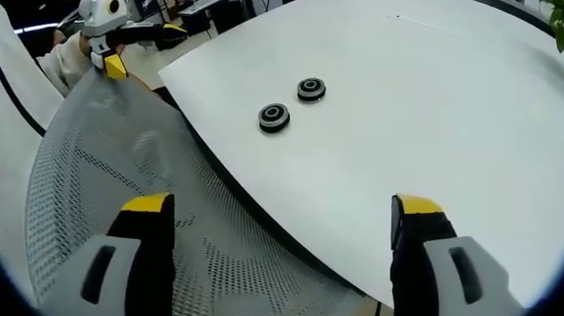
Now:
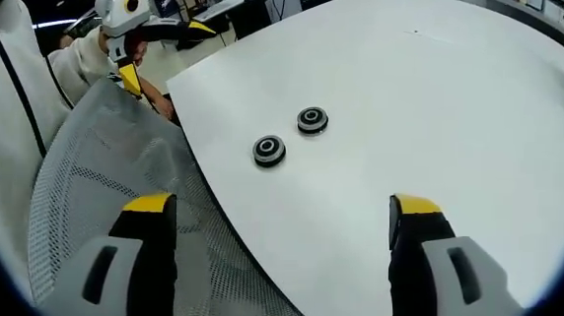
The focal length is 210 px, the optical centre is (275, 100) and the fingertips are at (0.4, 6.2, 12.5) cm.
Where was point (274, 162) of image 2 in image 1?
[279, 127]
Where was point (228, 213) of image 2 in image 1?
[238, 179]
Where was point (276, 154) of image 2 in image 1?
[281, 119]
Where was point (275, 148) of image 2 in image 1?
[280, 114]
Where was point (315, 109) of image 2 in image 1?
[313, 79]
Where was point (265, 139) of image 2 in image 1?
[270, 106]
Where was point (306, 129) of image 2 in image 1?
[305, 96]
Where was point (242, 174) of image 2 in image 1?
[248, 142]
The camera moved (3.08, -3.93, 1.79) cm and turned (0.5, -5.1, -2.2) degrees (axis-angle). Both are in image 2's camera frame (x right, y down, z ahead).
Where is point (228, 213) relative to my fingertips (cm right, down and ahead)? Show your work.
Same point in image 1: (238, 179)
Lens distortion: too large to triangulate
Depth ≈ 21.8 cm
Right of the camera ≈ -5.6 cm
Down from the camera ≈ 13.4 cm
Offset = (right, down, depth) - fingertips = (-5.6, 13.4, 21.8) - (0.4, 6.2, 12.5) = (-6.0, 7.2, 9.3) cm
Between the fingers? no
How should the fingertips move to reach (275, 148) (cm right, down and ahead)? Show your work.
Same point in image 1: (280, 114)
Lens distortion: small
Corrected for the turn = (280, 114) rotated by (-0.5, 5.1, 2.2) degrees = (298, 116)
Disparity in y = 116 - 148 = -32 px
Pixels from centre = 116 - 100 = 16 px
Depth = (focal length * move down - pixels from centre * move ahead) / disparity = (210 * (-3.93) - 16 * 1.79) / (-32) = (-825.3 - 28.64) / (-32) = -853.94 / (-32) = 26.7 cm
Right of the camera = (x - centre x) * depth / focal length = (275 - 275) * 26.7 / 210 = 0.0 cm
Down from the camera = (y - centre y) * depth / focal length = (148 - 100) * 26.7 / 210 = 6.1 cm
Offset = (right, down, depth) - fingertips = (0.0, 6.1, 26.7) - (0.4, 6.2, 12.5) = (-0.4, -0.1, 14.2) cm
Between the fingers? no
